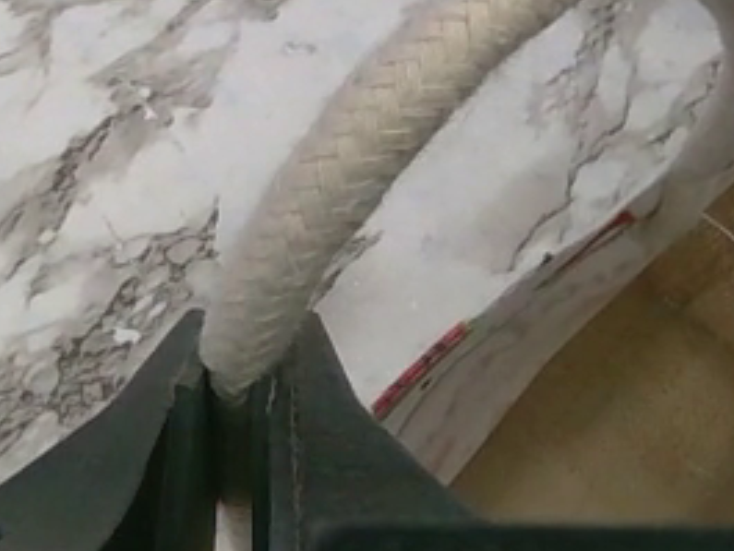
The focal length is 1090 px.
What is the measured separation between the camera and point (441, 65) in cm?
9.8

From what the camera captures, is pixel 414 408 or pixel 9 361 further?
pixel 9 361

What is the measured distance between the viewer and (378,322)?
14.44 inches

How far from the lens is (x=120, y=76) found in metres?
0.40

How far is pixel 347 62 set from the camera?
1.335 feet

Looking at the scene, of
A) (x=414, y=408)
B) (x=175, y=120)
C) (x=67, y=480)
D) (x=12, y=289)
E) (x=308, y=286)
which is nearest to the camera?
(x=67, y=480)

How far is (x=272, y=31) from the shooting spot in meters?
0.41

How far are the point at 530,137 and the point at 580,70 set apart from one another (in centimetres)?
3.6

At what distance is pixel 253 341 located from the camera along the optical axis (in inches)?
4.44

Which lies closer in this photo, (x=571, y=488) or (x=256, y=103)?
(x=571, y=488)

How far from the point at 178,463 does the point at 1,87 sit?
1.108ft

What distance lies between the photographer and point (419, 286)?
373 millimetres

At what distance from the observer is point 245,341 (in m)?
0.11

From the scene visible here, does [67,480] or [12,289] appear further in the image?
[12,289]

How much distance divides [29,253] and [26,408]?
55 mm

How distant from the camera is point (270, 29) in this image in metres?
0.41

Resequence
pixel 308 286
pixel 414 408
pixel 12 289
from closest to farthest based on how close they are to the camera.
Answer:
pixel 308 286 < pixel 414 408 < pixel 12 289

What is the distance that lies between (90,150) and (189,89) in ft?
0.14

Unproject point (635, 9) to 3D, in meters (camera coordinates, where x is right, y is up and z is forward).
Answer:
(0.104, 0.104, 0.423)

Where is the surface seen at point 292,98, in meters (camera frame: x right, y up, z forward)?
(-0.028, 0.066, 0.399)

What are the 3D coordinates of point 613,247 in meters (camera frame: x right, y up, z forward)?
(0.051, 0.006, 0.230)

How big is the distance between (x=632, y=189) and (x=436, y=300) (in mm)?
83

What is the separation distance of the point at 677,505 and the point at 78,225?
21.6 cm
